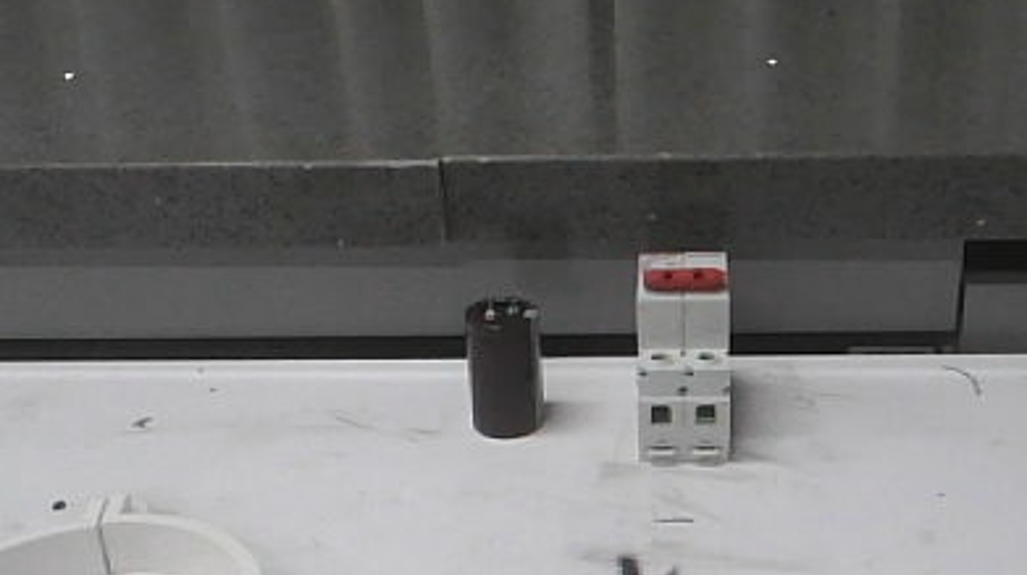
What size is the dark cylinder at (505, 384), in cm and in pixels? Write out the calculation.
True size ≈ 5.7 cm
Endpoints: (500, 297), (509, 436)
Size in the image = √((509 - 500)² + (436 - 297)²) = 139 px
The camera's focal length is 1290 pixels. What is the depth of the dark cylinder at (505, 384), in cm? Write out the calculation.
Depth = focal length · true size / size in the image = 1290 · 5.7 / 139 = 52.9 cm
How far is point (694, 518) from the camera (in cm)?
47.3
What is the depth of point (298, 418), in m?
0.555
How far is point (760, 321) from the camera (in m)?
0.596
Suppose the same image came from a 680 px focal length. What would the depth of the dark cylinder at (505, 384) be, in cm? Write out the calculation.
Depth = focal length · true size / size in the image = 680 · 5.7 / 139 = 27.9 cm
